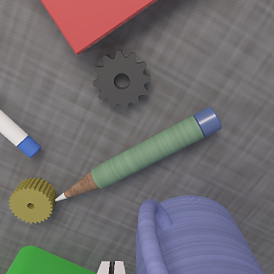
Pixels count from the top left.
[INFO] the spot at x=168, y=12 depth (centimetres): 16.4
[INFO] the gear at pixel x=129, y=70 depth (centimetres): 16.7
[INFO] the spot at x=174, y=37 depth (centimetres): 16.9
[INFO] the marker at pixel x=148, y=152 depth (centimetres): 17.8
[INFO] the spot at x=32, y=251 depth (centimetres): 22.1
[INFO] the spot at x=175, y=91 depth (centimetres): 18.1
